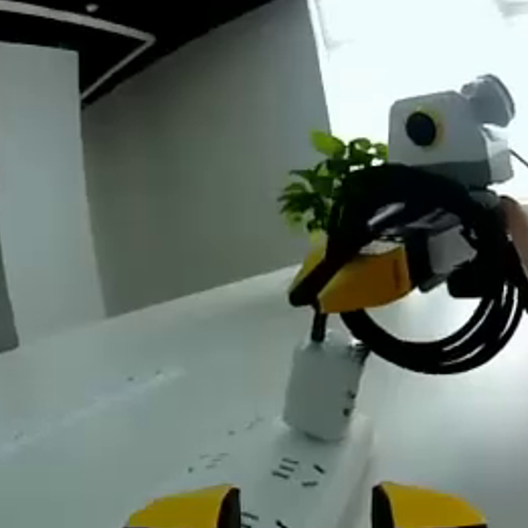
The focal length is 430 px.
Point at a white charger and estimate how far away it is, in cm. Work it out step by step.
Location: (322, 383)
Opposite edges: (312, 437), (334, 338)
Apparent size = √((334 − 312)² + (437 − 338)²) = 101 px
Actual size ≈ 5.3 cm
Depth = focal length × actual size / apparent size = 430 × 5.3 / 101 = 22.6 cm
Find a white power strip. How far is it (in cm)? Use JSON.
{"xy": [286, 522], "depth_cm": 16.0}
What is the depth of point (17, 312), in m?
2.240
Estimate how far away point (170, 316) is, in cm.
93.1
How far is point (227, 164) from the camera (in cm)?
276.1
